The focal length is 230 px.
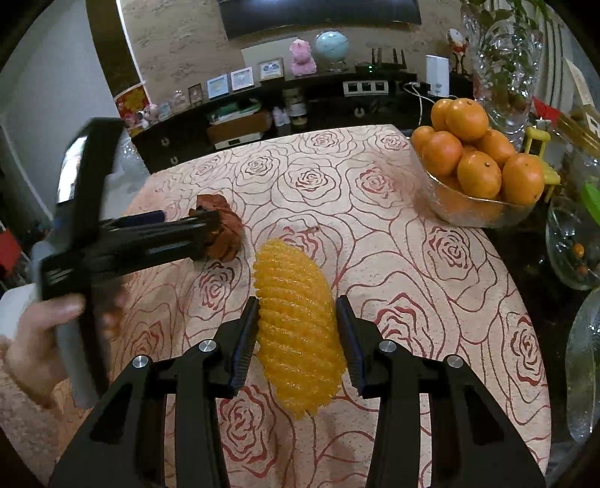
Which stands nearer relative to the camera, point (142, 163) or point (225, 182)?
point (225, 182)

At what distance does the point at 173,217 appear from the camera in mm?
352

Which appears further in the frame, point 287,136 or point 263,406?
point 287,136

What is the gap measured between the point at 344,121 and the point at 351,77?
9.75 inches

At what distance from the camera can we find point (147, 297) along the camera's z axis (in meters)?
0.247

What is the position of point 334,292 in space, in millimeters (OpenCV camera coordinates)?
(34, 42, 211)

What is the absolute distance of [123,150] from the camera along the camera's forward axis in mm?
1317

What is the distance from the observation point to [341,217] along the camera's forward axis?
27.5cm

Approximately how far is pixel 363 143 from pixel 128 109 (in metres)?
1.914

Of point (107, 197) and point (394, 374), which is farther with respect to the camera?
point (107, 197)

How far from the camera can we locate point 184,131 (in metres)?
1.104

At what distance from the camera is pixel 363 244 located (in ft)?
0.792

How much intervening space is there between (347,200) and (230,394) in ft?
0.893

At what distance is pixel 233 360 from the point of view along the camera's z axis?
7.2cm

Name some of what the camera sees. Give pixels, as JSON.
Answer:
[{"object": "springy yellow foam net", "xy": [296, 323]}]

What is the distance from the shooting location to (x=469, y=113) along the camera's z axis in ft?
0.490

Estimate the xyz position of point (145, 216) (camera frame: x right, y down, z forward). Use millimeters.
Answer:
(-166, -33, 210)

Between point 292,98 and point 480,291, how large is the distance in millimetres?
1341
